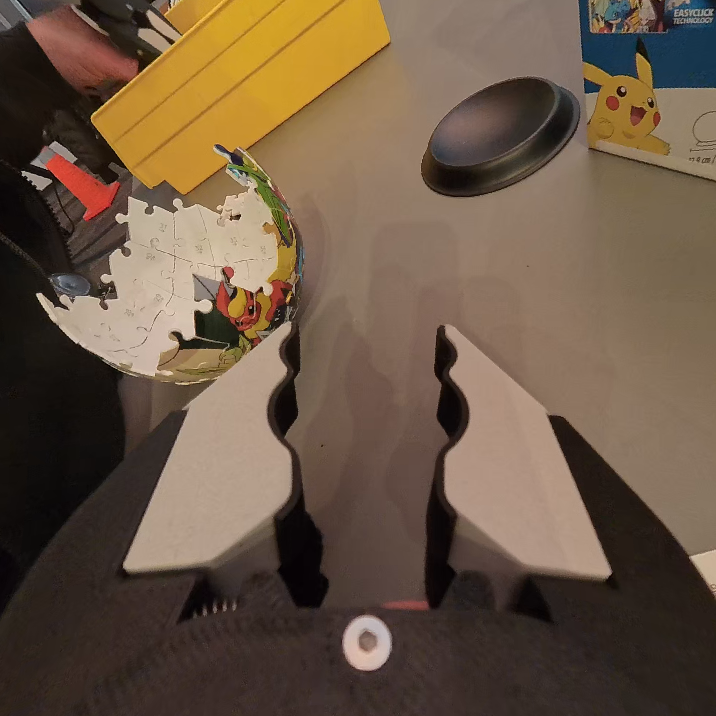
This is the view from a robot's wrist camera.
**How far is the grey table at <614, 301> located from point <296, 38>?**
0.372 metres

**Calculate the distance from point <576, 298> to point <53, 150>.**
3.983 metres

**Camera distance of the grey table at <614, 301>?**
0.160 metres

